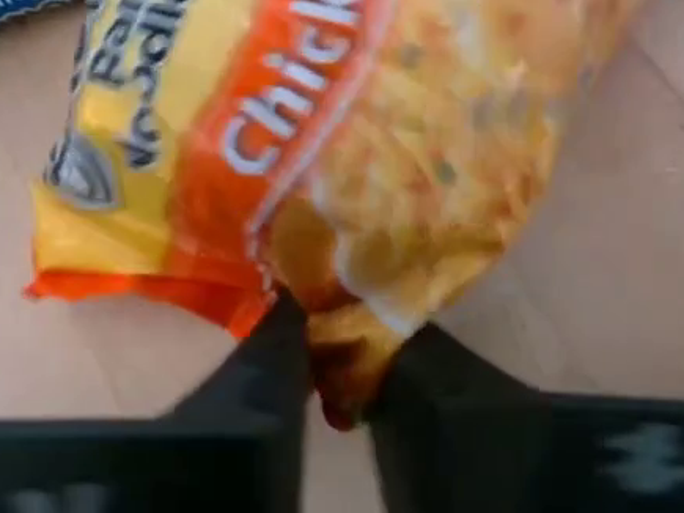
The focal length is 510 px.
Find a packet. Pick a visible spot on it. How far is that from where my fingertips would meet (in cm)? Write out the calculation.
Where the fingertips would meet: at (326, 315), depth ≈ 10.9 cm
Packet: at (329, 88), depth ≈ 8.3 cm
Ahead = object depth - fingertip depth = 8.3 - 10.9 = -2.6 cm
Right of the fingertips ≈ -0.2 cm
Down from the fingertips ≈ -4.1 cm
Straight-line distance = sqrt(ahead^2 + right^2 + down^2) = sqrt((-2.6)^2 + (-0.2)^2 + (-4.1)^2) = 4.9 cm
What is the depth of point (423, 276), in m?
0.08
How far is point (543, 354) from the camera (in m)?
0.11
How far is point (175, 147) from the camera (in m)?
0.09
